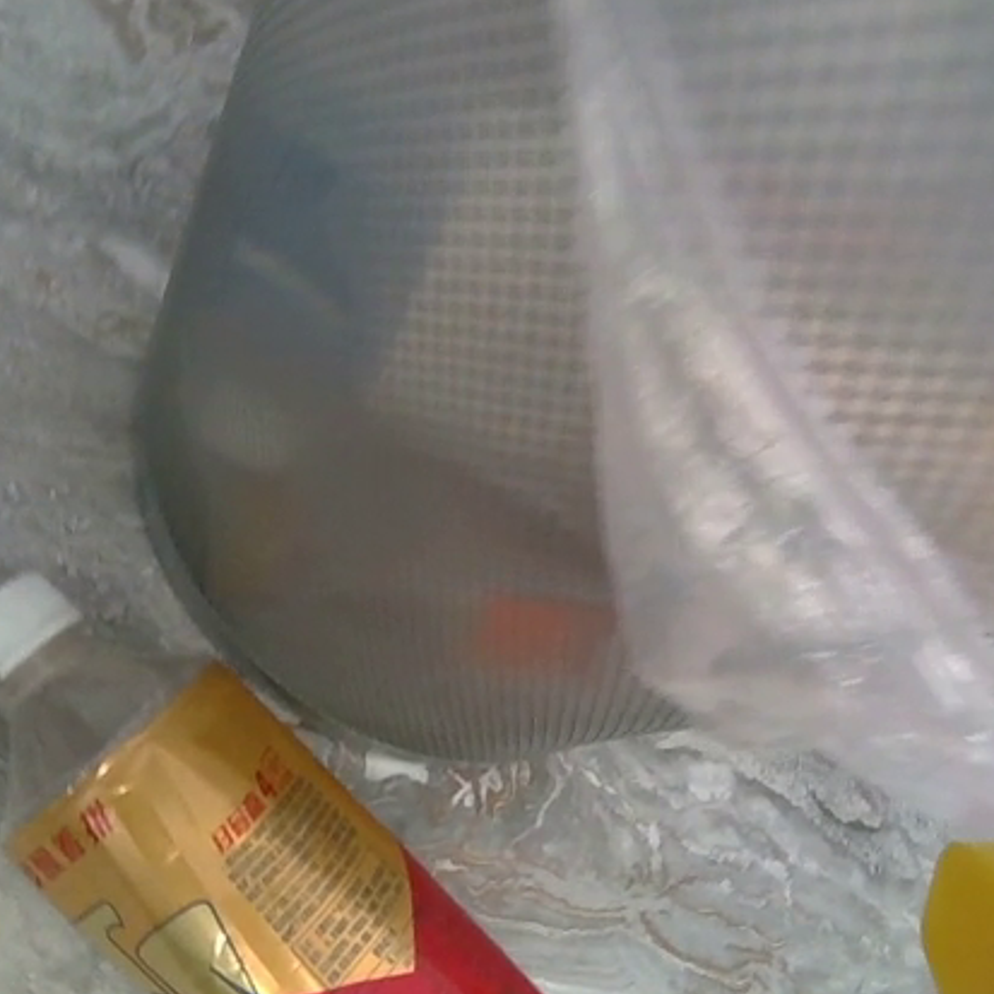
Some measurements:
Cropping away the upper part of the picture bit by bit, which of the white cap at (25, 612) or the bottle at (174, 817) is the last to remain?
The bottle.
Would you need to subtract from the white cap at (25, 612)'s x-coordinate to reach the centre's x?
No.
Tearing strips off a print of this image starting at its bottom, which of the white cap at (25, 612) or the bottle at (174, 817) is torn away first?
The bottle.
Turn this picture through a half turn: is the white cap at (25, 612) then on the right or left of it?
Right.
